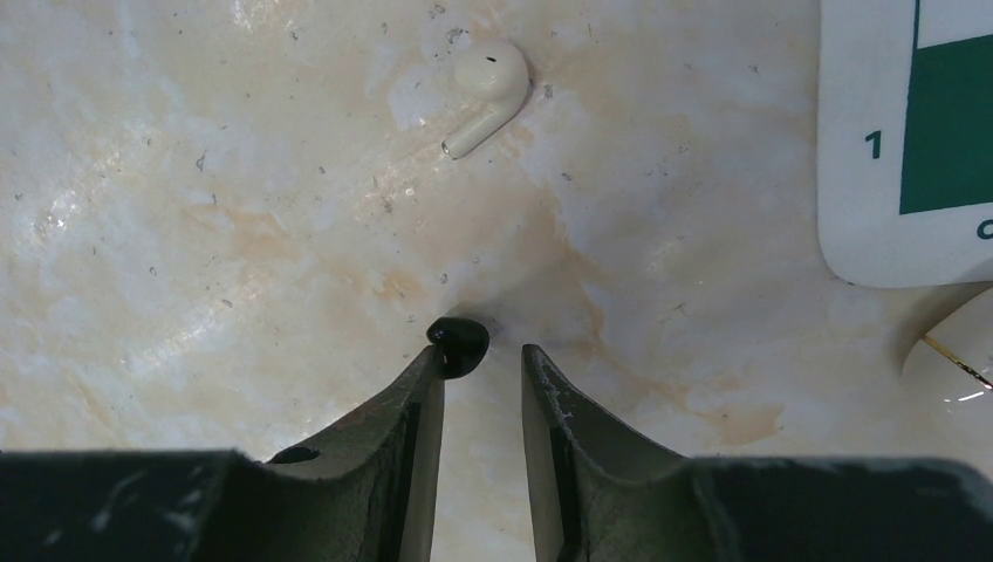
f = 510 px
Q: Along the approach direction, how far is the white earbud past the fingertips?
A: 3.5 cm
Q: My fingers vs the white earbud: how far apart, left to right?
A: 0.3 cm to the right
